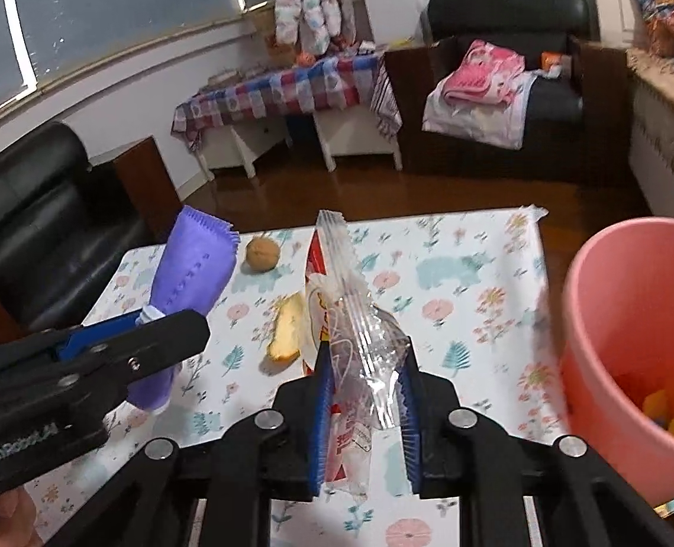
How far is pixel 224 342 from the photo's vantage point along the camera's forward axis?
1.014 feet

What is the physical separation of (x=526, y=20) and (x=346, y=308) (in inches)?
70.61

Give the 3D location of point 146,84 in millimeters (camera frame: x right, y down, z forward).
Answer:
(-1085, -1029, 1632)

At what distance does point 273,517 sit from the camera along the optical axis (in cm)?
18.1

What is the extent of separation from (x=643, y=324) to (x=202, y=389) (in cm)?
41.6

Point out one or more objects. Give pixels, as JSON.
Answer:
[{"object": "black armchair", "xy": [37, 233]}]

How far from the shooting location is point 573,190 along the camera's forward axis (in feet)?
3.640

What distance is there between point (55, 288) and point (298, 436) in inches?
46.44

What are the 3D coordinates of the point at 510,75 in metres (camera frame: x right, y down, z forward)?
(0.606, -0.698, 1.045)

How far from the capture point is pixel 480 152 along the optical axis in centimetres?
125.4

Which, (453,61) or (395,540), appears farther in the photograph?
(453,61)

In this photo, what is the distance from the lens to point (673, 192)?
61.1 centimetres

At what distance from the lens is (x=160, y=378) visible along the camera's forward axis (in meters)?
0.137

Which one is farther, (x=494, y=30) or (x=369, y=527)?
(x=494, y=30)

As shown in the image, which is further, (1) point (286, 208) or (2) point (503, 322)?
(1) point (286, 208)

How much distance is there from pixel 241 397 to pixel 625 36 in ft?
6.467

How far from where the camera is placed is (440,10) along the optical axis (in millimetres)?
1383

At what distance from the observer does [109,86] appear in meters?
1.424
